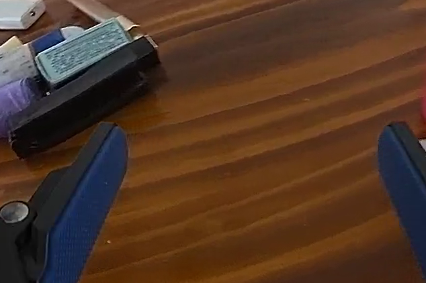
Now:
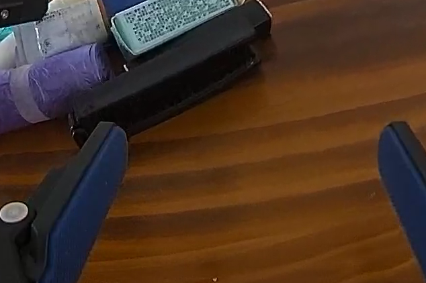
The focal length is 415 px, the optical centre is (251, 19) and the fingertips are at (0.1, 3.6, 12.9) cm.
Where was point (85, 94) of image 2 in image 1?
[18, 115]
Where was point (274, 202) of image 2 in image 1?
[155, 183]
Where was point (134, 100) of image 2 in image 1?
[49, 118]
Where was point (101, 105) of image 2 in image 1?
[24, 123]
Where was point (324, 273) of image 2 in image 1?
[192, 231]
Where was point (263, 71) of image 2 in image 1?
[153, 90]
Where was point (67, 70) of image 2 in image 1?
[7, 98]
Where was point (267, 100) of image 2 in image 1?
[155, 111]
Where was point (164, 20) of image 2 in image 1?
[75, 56]
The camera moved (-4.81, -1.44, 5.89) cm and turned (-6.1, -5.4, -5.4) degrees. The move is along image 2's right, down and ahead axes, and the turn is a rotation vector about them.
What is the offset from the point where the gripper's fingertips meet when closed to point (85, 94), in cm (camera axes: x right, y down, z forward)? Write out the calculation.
Same point in image 1: (18, 115)
Lens distortion: too large to triangulate
Depth by eye ≈ 18.4 cm
Right of the camera ≈ -7.9 cm
Down from the camera ≈ 3.5 cm
From the fingertips = (right, down, depth) - fingertips = (-7.9, 3.5, 18.4) - (0.1, 3.6, 12.9) = (-8.0, -0.1, 5.5) cm
Would the fingertips close on that exact spot? no
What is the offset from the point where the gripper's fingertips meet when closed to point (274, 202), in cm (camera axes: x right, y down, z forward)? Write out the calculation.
Same point in image 1: (155, 183)
Lens distortion: too large to triangulate
Depth by eye ≈ 15.9 cm
Right of the camera ≈ 1.0 cm
Down from the camera ≈ 7.6 cm
From the fingertips = (right, down, depth) - fingertips = (1.0, 7.6, 15.9) - (0.1, 3.6, 12.9) = (0.9, 4.0, 3.0) cm
Would the fingertips close on that exact spot? no
